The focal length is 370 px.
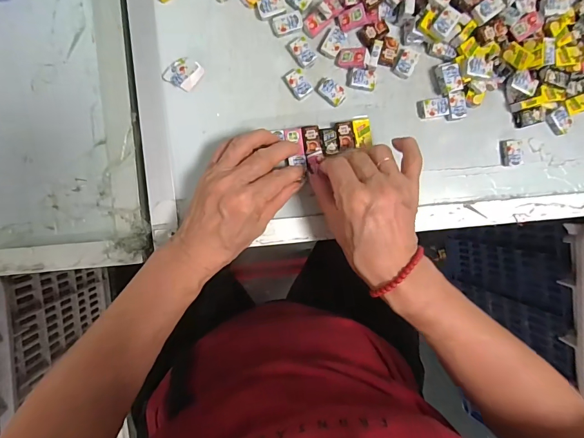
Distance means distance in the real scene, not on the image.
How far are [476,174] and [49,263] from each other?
426 millimetres

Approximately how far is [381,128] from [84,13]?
300 millimetres

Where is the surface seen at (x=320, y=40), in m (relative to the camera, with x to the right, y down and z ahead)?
(0.027, -0.173, 0.356)

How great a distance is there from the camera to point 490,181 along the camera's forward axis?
14.64 inches

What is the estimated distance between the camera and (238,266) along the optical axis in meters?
1.015

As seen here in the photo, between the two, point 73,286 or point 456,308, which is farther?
point 73,286

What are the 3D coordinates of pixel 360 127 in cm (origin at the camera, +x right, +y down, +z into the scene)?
(6.5, -8.7, 35.1)

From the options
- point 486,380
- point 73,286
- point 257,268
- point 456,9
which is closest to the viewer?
point 486,380

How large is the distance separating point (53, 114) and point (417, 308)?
0.367 meters

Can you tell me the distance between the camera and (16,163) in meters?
0.343

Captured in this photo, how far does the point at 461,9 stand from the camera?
1.099 feet

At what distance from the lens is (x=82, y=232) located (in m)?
0.347

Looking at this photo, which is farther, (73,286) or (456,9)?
(73,286)

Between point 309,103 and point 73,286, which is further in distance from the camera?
point 73,286

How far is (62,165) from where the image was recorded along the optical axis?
0.341 m

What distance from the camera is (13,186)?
13.54 inches

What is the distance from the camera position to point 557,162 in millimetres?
381

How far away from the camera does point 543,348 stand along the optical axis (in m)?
0.751

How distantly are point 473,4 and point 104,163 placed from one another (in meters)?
0.371

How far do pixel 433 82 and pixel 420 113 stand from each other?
35mm

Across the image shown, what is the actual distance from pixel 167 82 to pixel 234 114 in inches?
2.63

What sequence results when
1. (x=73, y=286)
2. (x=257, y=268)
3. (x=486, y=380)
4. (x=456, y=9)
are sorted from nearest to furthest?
(x=486, y=380) < (x=456, y=9) < (x=73, y=286) < (x=257, y=268)

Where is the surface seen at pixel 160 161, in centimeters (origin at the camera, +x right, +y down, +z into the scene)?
(-12.5, -5.5, 34.9)
